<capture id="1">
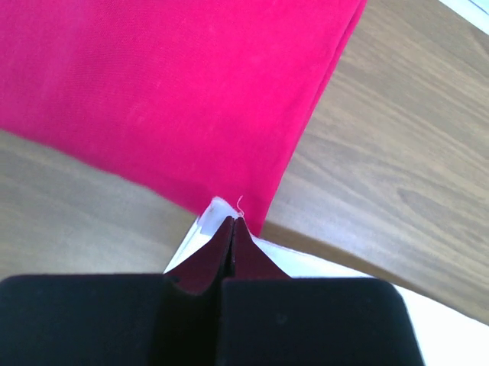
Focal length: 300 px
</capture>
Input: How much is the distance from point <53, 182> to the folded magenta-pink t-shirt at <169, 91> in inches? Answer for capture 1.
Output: about 3.8in
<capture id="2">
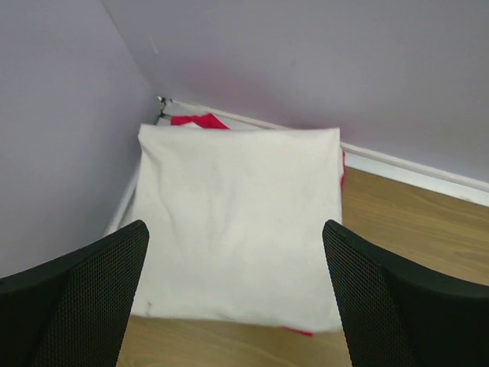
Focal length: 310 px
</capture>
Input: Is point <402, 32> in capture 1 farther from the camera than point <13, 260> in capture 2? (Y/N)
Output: N
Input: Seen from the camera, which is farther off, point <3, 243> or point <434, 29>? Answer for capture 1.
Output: point <434, 29>
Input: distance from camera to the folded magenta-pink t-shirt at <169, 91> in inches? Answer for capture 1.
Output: about 7.0in
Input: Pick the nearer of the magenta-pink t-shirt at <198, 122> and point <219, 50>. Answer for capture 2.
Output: point <219, 50>
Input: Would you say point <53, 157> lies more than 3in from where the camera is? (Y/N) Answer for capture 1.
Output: Y
